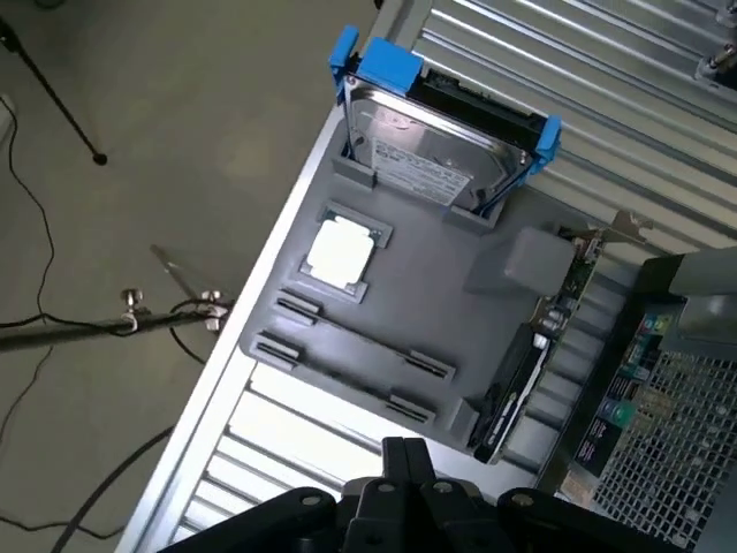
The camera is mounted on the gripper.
Checking: how far is the pale square processor @ (342, 252) from my camera right now?
(a) 13 inches (b) 35 inches (c) 8 inches (d) 22 inches
a
Along the viewing direction, how far away is the blue bracket @ (390, 67)?
(a) 8 inches (b) 4 inches (c) 2 inches (d) 16 inches
a
Pixel (280, 86) is how far from the camera?
(a) 233 inches (b) 50 inches (c) 107 inches
b
Could you check which is nearer to the camera, pixel (422, 108) or pixel (511, 233)?
(a) pixel (511, 233) (b) pixel (422, 108)
b
Estimate the depth separation of pixel (593, 224) relative to pixel (714, 270). A rough figure will do.
4 inches
Where along the depth axis is pixel (375, 463), counting from the camera?
(a) 6 inches (b) 14 inches (c) 4 inches (d) 9 inches
b
Find the depth of pixel (308, 121).
(a) 49 inches (b) 95 inches (c) 13 inches (d) 25 inches
a
How far does the pale square processor @ (342, 252) sit from the blue bracket @ (390, 67)?
(a) 29 inches (b) 6 inches (c) 13 inches
b
